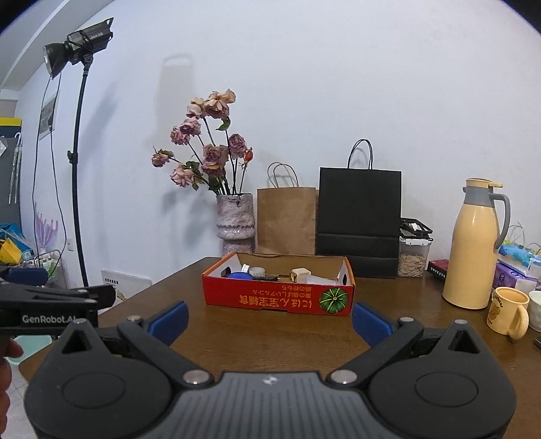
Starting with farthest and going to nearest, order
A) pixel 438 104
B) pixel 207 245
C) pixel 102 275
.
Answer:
1. pixel 102 275
2. pixel 207 245
3. pixel 438 104

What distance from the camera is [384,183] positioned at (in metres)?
0.67

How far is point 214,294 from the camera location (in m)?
0.54

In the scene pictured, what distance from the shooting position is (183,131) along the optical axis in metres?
0.65

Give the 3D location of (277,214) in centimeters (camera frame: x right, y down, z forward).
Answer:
(1.7, -9.9, 82.8)

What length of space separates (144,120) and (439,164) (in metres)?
1.24

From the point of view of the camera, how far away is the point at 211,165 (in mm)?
693

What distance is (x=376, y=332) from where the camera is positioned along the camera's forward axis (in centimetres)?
10.1

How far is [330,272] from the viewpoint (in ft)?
2.32

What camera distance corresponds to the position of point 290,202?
0.81 m

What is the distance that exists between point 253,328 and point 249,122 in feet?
2.35

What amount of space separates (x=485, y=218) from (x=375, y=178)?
13.55 inches

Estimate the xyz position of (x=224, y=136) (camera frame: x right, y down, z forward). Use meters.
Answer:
(-0.178, -0.402, 0.870)

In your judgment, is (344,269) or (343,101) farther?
(343,101)

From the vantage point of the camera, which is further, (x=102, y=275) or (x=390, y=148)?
(x=102, y=275)

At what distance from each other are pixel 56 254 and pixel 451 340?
2026 mm

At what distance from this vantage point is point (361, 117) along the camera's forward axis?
73.6 centimetres
